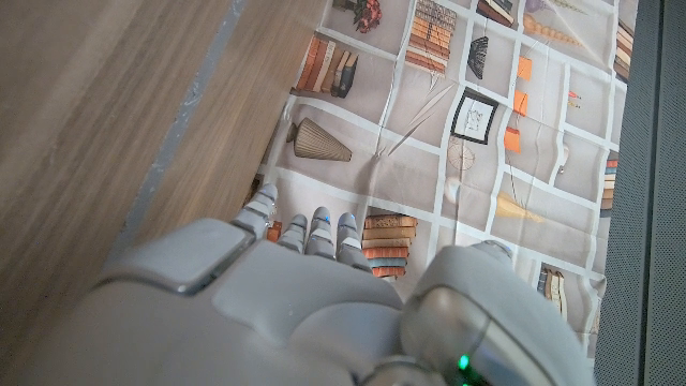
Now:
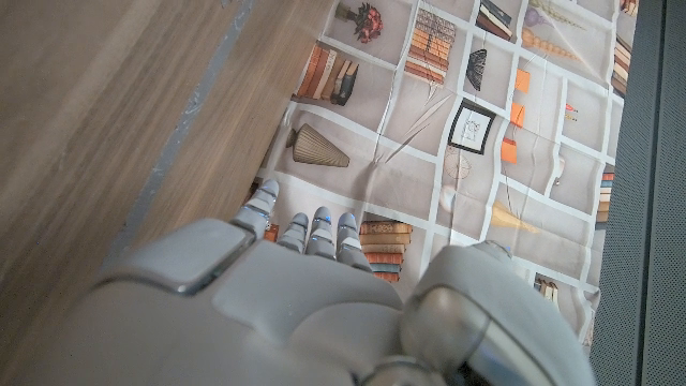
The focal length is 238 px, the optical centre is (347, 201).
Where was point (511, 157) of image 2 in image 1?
[515, 146]
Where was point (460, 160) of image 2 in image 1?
[463, 150]
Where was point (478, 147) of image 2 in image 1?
[482, 137]
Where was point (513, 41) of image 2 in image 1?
[515, 28]
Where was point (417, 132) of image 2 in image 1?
[419, 123]
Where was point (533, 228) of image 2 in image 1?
[538, 218]
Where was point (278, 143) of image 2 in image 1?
[278, 138]
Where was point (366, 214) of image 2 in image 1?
[370, 209]
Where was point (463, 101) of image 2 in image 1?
[466, 90]
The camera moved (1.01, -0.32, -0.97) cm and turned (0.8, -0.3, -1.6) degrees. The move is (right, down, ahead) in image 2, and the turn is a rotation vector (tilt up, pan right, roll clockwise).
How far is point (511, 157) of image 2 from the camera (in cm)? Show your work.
Match in image 1: (515, 146)
Lens distortion: small
Corrected for the turn = (515, 146) rotated by (-0.8, 0.3, 1.6) degrees = (518, 154)
Shift in x = 518 - 511 = 7 px, too small to triangulate
Depth ≈ 59.8 cm
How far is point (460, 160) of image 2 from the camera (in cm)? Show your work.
Match in image 1: (463, 150)
Lens distortion: small
Corrected for the turn = (463, 150) rotated by (-0.8, 0.3, 1.6) degrees = (466, 157)
Shift in x = 466 - 460 = 6 px, too small to triangulate
Depth ≈ 57.1 cm
